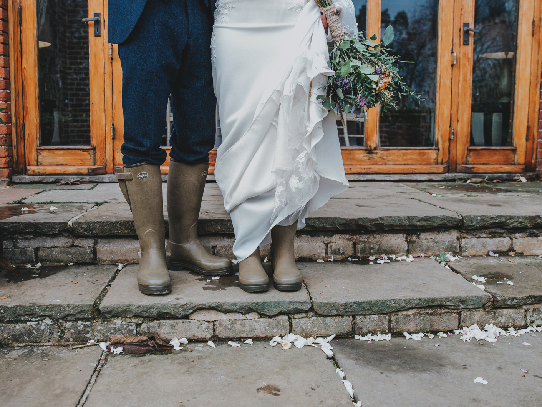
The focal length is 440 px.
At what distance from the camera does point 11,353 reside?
1569 mm

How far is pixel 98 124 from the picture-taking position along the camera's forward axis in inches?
138

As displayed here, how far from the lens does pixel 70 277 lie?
1.94 m

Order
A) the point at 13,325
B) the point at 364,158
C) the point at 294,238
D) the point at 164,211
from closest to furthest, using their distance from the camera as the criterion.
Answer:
the point at 13,325, the point at 294,238, the point at 164,211, the point at 364,158

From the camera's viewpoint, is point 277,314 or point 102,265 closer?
point 277,314

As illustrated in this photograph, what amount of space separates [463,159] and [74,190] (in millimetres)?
3132

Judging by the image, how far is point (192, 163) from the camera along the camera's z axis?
1.90 meters

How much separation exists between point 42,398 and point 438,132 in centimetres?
345

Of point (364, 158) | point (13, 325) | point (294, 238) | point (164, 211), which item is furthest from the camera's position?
point (364, 158)

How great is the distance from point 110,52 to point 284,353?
284cm

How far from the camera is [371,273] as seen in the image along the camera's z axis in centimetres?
203

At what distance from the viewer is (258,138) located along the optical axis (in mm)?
1749

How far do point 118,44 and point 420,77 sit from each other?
2.92 m

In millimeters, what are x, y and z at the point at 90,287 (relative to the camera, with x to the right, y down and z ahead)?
(-747, 346, 1815)

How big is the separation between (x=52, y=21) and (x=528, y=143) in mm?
4060

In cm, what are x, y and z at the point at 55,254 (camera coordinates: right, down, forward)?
(-103, 24, 210)

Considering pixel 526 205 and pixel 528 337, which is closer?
pixel 528 337

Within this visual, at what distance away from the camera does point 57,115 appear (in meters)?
3.52

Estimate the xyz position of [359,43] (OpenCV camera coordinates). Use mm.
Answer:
(342, -616, 1705)

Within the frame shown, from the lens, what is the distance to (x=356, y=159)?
12.3ft

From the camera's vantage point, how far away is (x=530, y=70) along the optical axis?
3776 millimetres

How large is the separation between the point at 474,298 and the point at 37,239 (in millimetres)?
1956

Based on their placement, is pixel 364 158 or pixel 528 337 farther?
pixel 364 158
